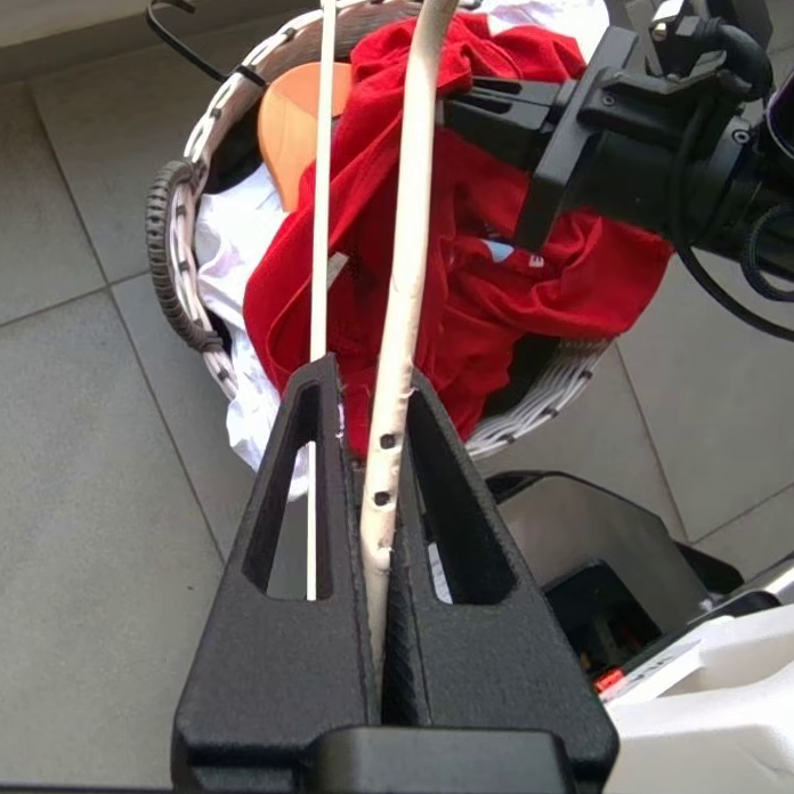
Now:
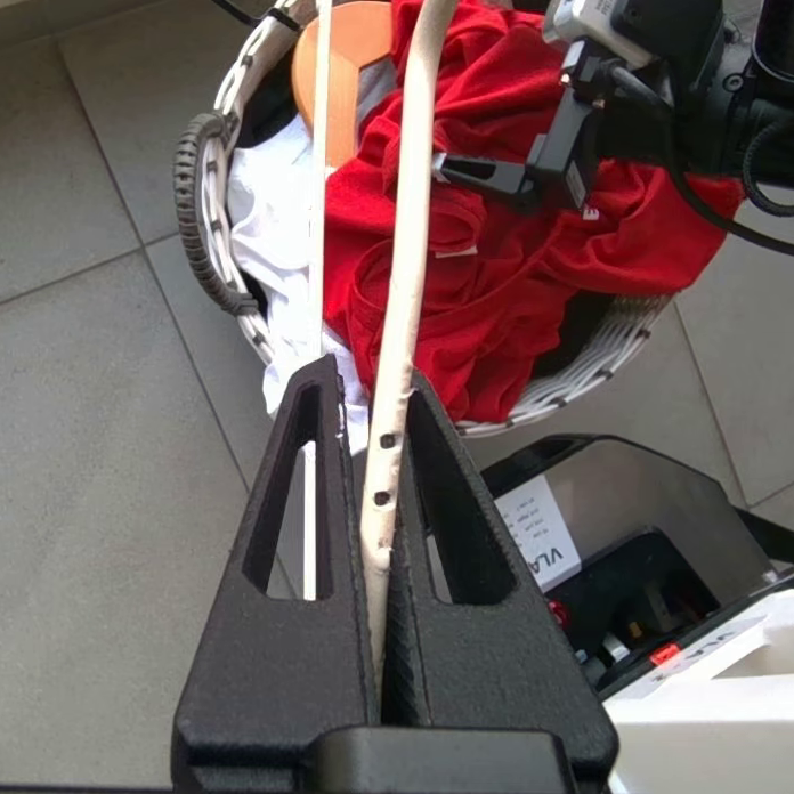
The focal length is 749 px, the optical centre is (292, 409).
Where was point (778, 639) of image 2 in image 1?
[711, 660]
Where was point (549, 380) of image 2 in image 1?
[498, 418]
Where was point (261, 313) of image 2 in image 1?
[226, 350]
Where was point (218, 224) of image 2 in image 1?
[185, 265]
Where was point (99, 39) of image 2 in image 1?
[70, 86]
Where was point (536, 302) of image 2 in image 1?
[486, 342]
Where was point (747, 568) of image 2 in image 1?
[686, 598]
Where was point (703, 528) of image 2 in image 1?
[645, 561]
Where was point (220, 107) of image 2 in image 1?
[190, 155]
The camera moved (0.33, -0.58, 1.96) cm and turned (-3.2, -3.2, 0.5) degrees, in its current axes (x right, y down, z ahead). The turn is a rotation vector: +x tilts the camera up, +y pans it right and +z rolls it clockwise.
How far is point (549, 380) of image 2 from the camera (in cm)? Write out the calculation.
Same point in image 1: (498, 418)
Lens distortion: small
Corrected for the turn = (498, 418) rotated by (3.2, 3.2, -0.5) degrees = (544, 374)
Shift in y = 374 − 380 = -6 px, too small to triangulate
Depth by eye ≈ 57.2 cm
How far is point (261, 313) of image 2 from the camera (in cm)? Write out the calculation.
Same point in image 1: (226, 350)
Lens distortion: small
Corrected for the turn = (226, 350) rotated by (3.2, 3.2, -0.5) degrees = (267, 308)
Shift in x = 267 − 261 = 6 px, too small to triangulate
Depth by eye ≈ 53.4 cm
